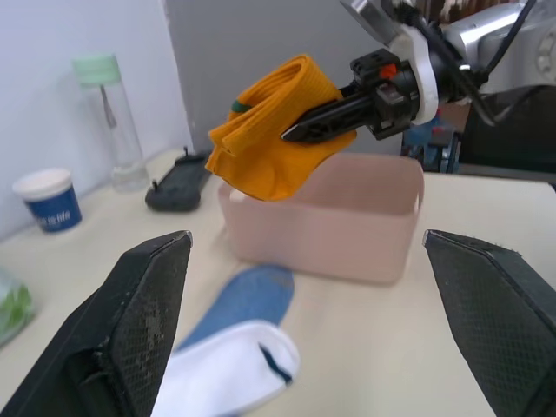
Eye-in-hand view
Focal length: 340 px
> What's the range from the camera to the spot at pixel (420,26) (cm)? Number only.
24
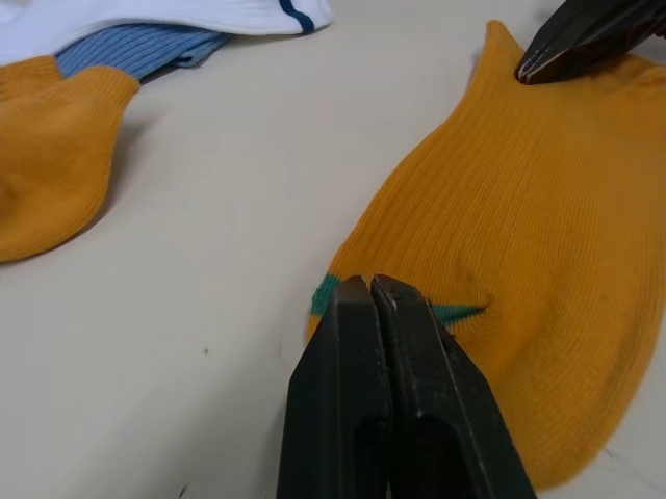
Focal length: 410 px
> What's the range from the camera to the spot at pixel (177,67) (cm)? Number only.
20
